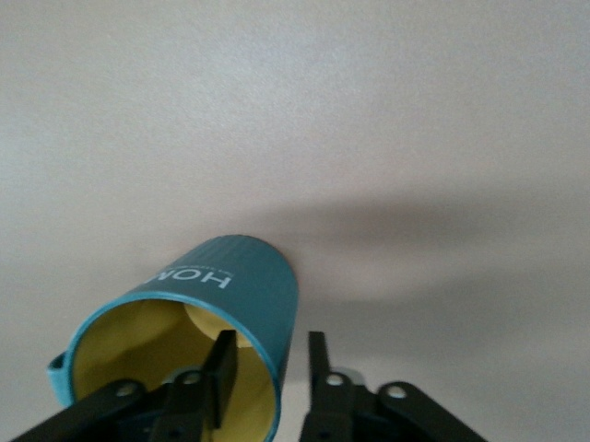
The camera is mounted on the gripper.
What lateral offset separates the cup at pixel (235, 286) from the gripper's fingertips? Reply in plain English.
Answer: For the cup at pixel (235, 286): 1.6 cm to the left.
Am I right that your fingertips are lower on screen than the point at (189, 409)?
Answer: No.
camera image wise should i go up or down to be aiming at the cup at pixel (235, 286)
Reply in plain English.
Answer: Nudge it up.
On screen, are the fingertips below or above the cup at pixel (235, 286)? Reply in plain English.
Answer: The fingertips appear below the cup at pixel (235, 286) in the photo.
